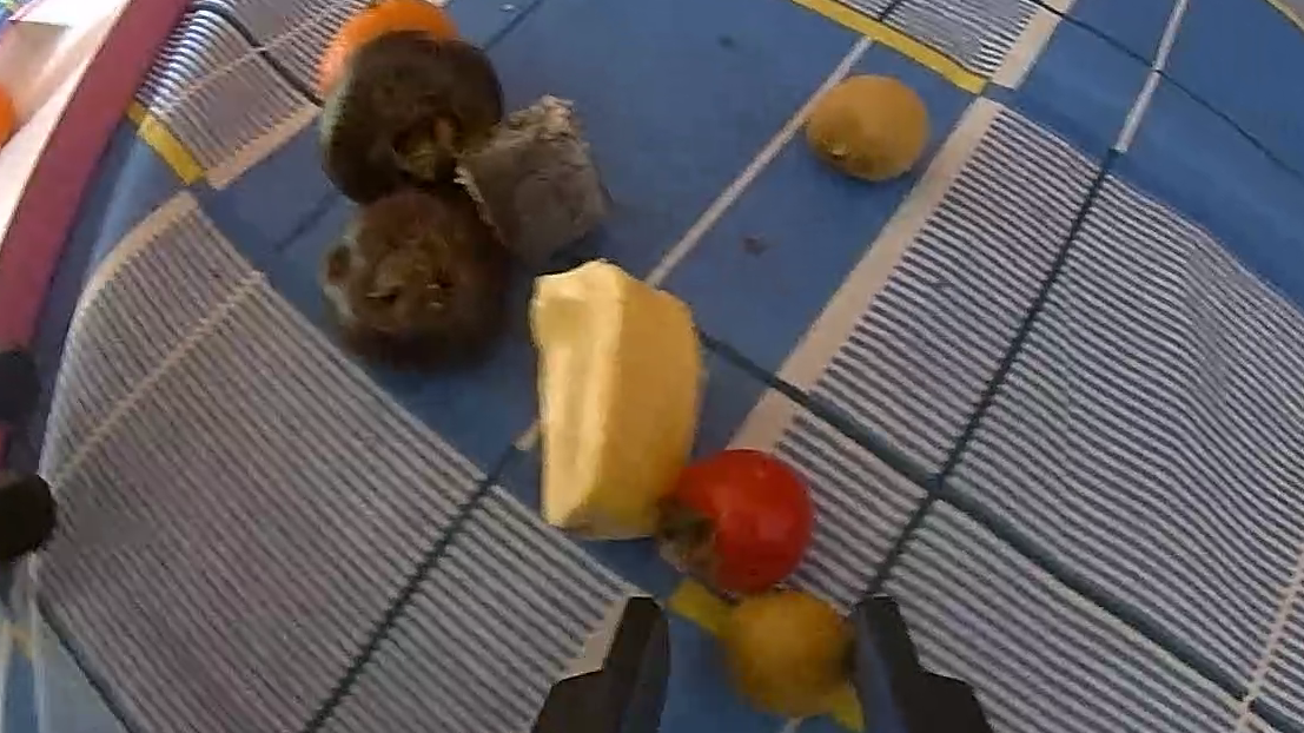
<question>If the dark fruit at [417, 99] were slid straight up to the top edge of the photo, would it still be in the left half? Return JSON.</question>
<answer>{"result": "yes"}</answer>
<question>The blue checked cloth at [1229, 407] lands on which side, left or right, if the image is flipped side-to-side? Return JSON.</question>
<answer>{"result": "left"}</answer>
